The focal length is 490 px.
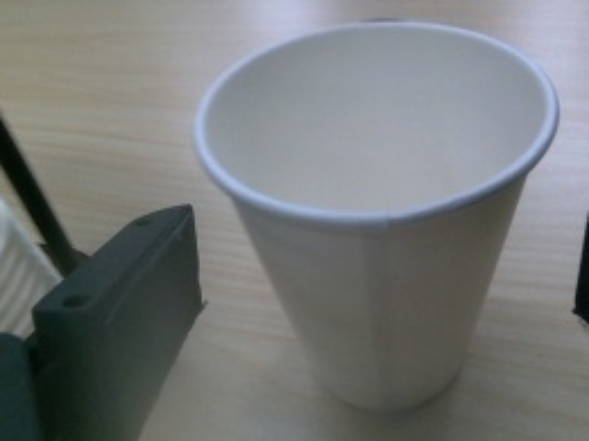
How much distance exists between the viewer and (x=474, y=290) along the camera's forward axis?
4.20 inches

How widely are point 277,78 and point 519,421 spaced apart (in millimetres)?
116

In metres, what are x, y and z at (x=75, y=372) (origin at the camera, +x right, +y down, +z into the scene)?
(-0.028, 0.020, 0.068)

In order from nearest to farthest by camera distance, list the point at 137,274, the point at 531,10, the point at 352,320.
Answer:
the point at 137,274
the point at 352,320
the point at 531,10

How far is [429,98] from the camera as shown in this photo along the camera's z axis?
13.1 centimetres

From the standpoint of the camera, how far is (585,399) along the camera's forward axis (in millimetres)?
135

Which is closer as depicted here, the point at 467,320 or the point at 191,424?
the point at 467,320

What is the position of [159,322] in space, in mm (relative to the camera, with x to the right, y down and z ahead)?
(-22, 17, 85)

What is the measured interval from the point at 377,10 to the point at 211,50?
129 mm

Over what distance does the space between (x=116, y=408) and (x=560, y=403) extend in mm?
122

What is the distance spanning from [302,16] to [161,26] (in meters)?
0.11

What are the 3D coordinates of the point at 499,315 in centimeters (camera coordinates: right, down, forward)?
(6.9, 3.2, 16.1)

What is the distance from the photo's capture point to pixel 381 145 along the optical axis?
0.14 metres

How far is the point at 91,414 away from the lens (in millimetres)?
71

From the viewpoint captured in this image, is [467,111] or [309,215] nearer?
[309,215]

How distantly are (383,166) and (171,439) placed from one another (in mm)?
102

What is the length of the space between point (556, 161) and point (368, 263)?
0.17 m

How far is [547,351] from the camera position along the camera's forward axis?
14.9 cm

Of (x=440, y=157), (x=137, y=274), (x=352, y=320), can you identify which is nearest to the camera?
(x=137, y=274)

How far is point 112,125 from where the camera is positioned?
0.29m

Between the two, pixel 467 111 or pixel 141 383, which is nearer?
pixel 141 383

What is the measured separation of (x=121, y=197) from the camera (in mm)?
240

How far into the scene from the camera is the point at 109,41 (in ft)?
1.27
